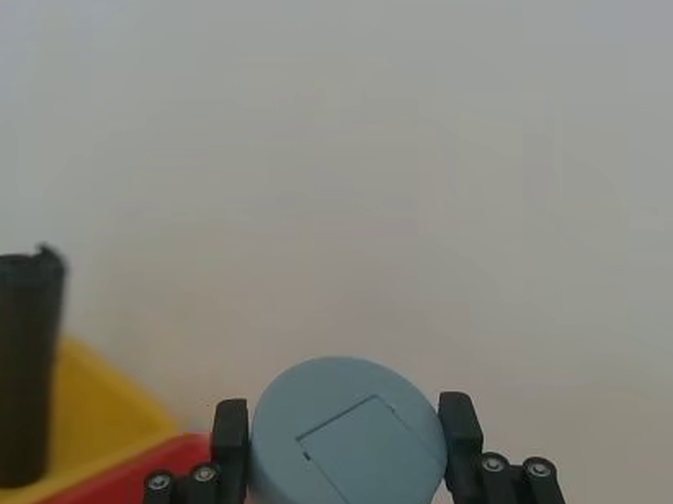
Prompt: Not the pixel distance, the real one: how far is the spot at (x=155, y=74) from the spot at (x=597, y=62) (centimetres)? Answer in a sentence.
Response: The distance is about 27.6 cm.

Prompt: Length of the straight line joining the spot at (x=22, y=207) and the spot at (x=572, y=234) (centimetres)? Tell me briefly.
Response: roughly 44.7 cm

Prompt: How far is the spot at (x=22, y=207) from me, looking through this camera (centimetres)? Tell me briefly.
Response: Estimated at 54.1 cm.

